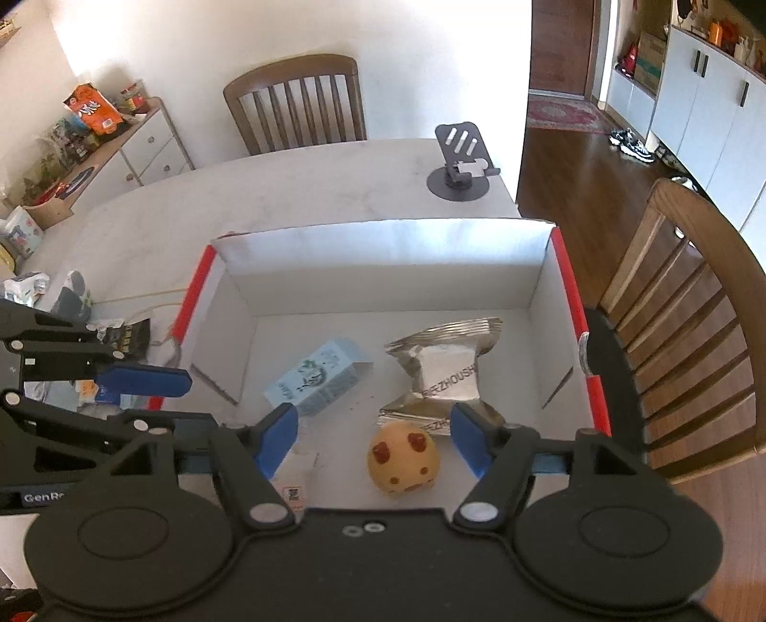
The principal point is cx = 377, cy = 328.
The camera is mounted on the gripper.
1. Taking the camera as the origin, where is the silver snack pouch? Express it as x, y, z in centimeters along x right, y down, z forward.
(4.8, 3.3, 24.9)
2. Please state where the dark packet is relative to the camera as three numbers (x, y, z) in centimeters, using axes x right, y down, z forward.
(-28.6, 1.2, 34.0)
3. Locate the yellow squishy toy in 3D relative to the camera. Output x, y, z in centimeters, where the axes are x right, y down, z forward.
(1.6, 7.5, 19.4)
